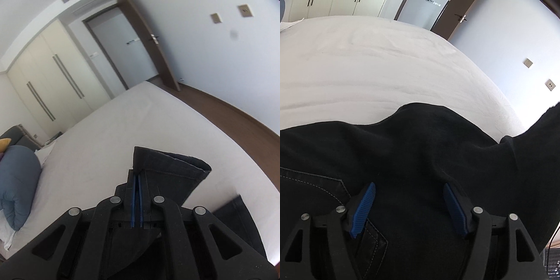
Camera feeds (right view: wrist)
Tell me the distance from the viewpoint to the pants @ column 408, row 151. Use mm.
About 138 mm.
If you measured from the camera, would the spot at pixel column 355, row 176 or the spot at pixel column 342, row 240 be closer?
The spot at pixel column 342, row 240.
If you measured straight from the pants @ column 408, row 151 to the spot at pixel column 435, row 195 with a ruler, what would you get in mm?
About 53 mm.
